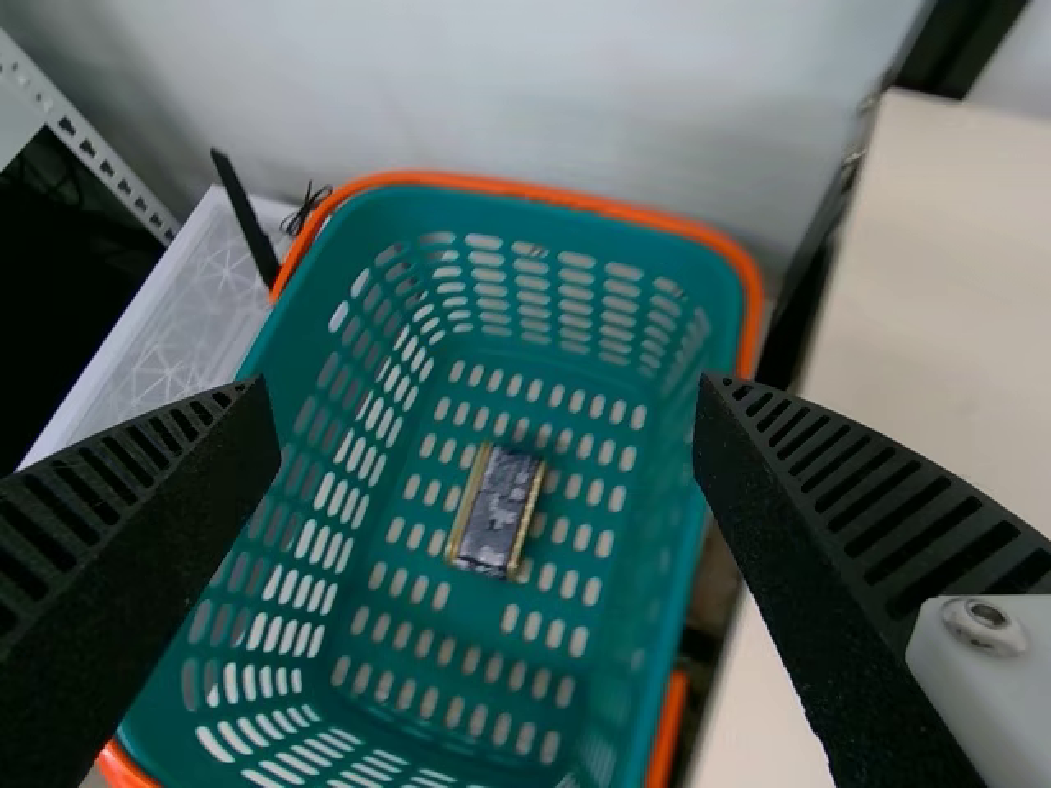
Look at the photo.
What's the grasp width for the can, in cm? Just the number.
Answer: 5.2
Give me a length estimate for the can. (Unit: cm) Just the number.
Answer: 9.1
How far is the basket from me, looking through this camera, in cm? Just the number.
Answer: 42.5
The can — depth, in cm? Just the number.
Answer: 46.8
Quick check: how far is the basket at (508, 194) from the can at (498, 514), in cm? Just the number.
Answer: 22.5
